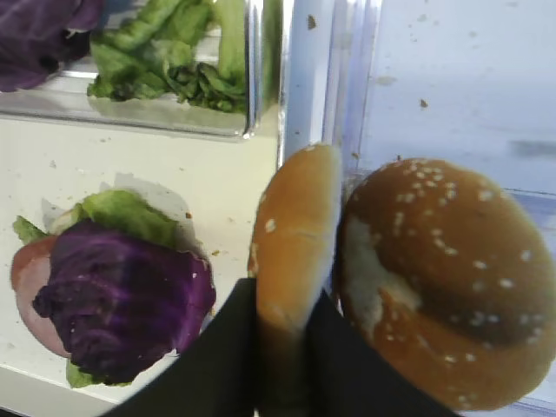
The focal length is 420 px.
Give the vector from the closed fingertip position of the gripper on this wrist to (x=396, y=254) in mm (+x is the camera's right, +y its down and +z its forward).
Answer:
(31, -17, -6)

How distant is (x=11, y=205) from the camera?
0.27 metres

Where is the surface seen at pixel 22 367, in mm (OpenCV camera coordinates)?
(-196, 131, 325)

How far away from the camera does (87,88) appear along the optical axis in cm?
22.7

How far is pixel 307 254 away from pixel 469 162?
0.13m

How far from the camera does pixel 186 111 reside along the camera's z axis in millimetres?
196

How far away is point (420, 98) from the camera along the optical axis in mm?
187

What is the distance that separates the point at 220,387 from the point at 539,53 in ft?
0.57

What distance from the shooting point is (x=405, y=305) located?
10.9 cm

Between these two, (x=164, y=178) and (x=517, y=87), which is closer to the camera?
(x=517, y=87)

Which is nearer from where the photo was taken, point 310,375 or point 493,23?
point 310,375

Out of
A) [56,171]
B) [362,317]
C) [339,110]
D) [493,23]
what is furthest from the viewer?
[56,171]

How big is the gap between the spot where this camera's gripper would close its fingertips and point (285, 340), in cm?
3.3

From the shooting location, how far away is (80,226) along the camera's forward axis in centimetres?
21.3

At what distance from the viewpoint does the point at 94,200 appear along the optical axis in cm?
22.7

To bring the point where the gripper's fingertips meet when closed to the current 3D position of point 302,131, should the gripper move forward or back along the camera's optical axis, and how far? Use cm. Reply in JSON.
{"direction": "forward", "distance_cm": 8.7}

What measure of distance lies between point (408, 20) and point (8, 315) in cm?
32.5

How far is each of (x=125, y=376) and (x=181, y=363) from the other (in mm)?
184

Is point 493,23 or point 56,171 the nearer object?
point 493,23

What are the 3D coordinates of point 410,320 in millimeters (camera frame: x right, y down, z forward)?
(33, 32, 108)

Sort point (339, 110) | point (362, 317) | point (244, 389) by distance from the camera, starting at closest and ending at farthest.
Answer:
1. point (244, 389)
2. point (362, 317)
3. point (339, 110)

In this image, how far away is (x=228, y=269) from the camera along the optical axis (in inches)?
9.50

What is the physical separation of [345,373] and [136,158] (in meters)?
0.19

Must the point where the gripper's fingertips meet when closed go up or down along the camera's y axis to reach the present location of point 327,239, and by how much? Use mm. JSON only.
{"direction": "up", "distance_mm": 24}

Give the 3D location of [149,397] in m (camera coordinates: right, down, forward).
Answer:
(-0.020, 0.031, 0.065)

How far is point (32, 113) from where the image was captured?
0.23 m

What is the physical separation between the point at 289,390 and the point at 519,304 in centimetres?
5.9
